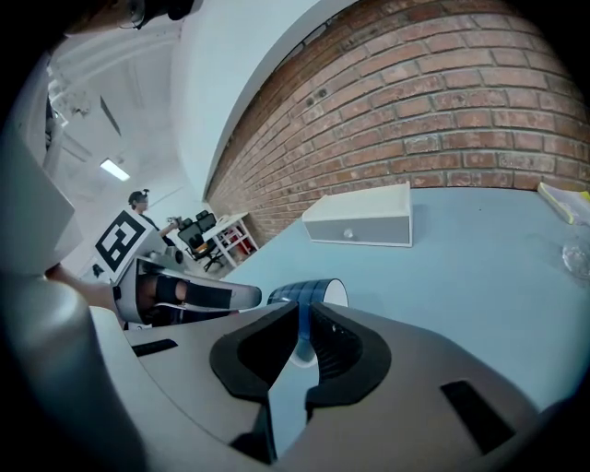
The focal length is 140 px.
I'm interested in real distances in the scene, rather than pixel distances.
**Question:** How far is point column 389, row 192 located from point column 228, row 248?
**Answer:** Roughly 162.3 cm in a straight line.

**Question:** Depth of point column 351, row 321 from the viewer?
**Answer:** That's 7.1 cm.

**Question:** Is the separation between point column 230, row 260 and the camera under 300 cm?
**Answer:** Yes

